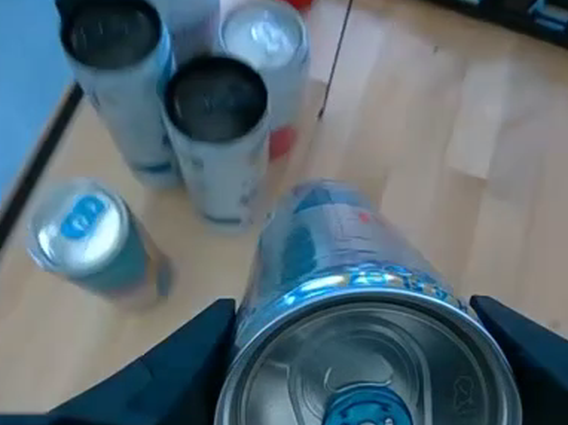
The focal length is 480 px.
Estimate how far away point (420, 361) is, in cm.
8.1
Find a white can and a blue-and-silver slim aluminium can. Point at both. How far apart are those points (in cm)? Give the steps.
White can: at (216, 91), depth ≈ 25.1 cm
Blue-and-silver slim aluminium can: at (89, 242), depth ≈ 24.5 cm
Difference in the image plane ≈ 10.1 cm
Depth difference = 25.1 - 24.5 = 0.6 cm
Distance = √(difference in the image plane² + depth difference²) = √(10.1² + 0.6²) = 10.1 cm
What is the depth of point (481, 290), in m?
0.436
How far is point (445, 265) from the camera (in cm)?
44.1
